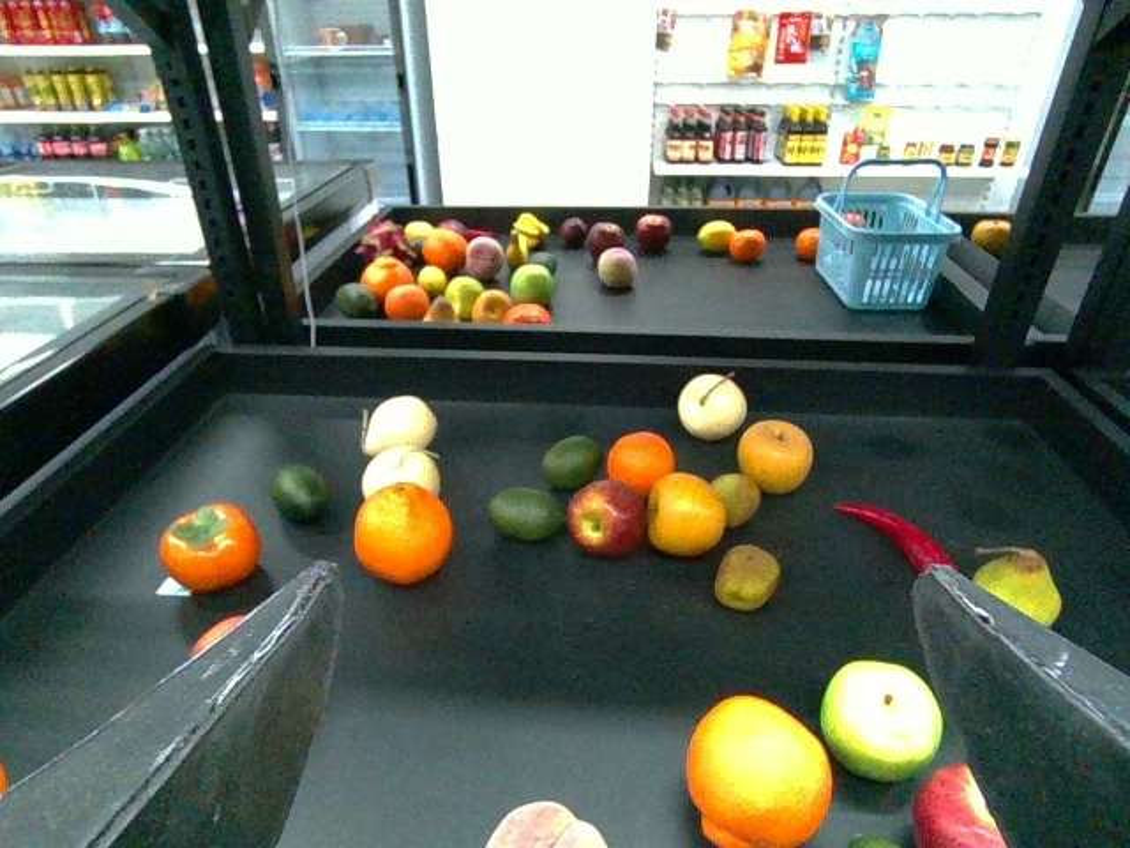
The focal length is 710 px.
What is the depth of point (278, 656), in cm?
8.0
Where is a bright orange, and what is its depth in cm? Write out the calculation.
Position in the image: (760, 769)
Endpoints: (687, 771), (830, 771)
Size in pixels = 830 − 687 = 143 px
True size ≈ 9.6 cm
Depth = focal length × true size / size in pixels = 710 × 9.6 / 143 = 47.7 cm
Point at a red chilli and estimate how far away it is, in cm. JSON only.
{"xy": [924, 552], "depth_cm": 70.8}
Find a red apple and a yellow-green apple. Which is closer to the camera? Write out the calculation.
Red apple: at (606, 516), depth ≈ 71.0 cm
Yellow-green apple: at (880, 714), depth ≈ 51.4 cm
Compare the depths: 51.4 < 71.0
Answer: yellow-green apple
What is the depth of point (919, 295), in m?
1.407
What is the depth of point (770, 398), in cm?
101.3
